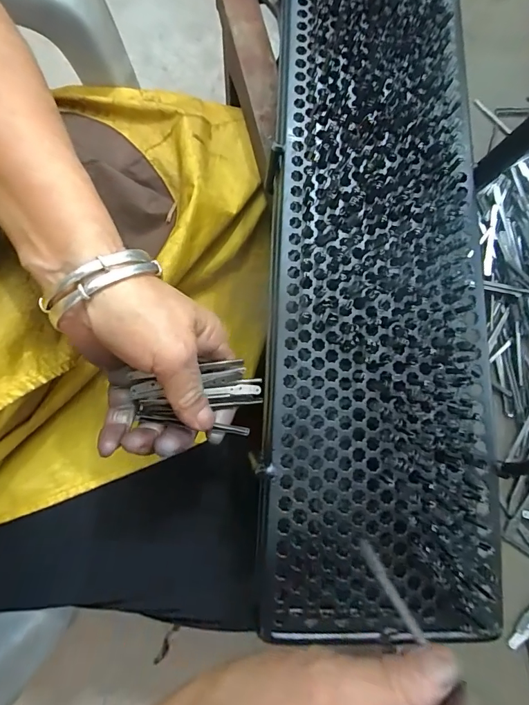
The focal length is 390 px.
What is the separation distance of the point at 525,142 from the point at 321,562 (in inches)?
10.90

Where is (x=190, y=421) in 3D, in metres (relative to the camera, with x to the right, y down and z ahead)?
(-0.041, 0.037, 0.232)

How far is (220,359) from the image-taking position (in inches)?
9.51

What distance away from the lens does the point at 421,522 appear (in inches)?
9.79

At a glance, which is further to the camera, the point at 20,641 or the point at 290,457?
the point at 20,641

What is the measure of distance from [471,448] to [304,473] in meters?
0.10

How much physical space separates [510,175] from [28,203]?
37.8cm

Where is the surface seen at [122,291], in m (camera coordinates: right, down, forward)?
(-0.070, -0.032, 0.195)

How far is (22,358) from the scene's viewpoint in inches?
10.29

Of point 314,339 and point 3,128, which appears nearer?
point 3,128

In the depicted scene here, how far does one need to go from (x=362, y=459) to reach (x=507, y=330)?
0.582 feet

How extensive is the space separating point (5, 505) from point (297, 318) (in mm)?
256

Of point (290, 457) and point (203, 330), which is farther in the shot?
point (290, 457)

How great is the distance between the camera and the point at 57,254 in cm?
19.5

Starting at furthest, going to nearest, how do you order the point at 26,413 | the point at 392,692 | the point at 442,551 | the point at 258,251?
the point at 258,251 > the point at 26,413 > the point at 442,551 > the point at 392,692

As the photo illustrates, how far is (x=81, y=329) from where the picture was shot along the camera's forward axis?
0.21 m

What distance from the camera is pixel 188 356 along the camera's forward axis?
0.21 meters

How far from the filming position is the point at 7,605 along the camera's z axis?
33.1 centimetres

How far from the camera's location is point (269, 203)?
0.40 m

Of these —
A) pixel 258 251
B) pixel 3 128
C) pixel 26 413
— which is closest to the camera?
pixel 3 128

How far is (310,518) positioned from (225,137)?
1.145 ft

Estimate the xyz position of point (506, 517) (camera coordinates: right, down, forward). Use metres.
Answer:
(0.185, 0.122, 0.315)

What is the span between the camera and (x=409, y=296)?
0.842 feet
